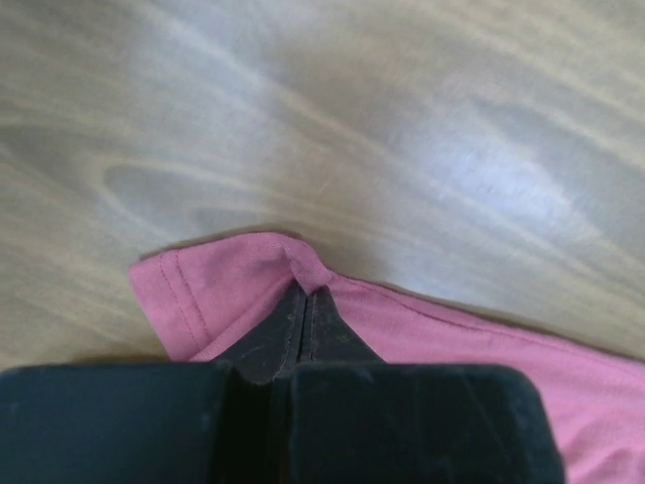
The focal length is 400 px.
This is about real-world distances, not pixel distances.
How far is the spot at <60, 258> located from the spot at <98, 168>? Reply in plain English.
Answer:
As the crow flies, the spot at <60, 258> to the spot at <98, 168> is 1.5 inches.
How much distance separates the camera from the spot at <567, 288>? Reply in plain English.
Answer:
In this image, the depth of the spot at <567, 288> is roughly 5.9 inches.
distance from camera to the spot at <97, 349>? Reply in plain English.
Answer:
The spot at <97, 349> sits 6.3 inches from the camera.
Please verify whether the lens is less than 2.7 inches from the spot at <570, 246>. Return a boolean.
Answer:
False
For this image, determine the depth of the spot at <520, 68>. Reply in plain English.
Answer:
From the lens, the spot at <520, 68> is about 4.8 inches away.
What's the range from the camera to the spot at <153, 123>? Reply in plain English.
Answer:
Seen from the camera, the spot at <153, 123> lies at a depth of 5.0 inches.
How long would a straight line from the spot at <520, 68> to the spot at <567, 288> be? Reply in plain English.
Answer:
Measured point to point, the spot at <520, 68> and the spot at <567, 288> are 3.3 inches apart.
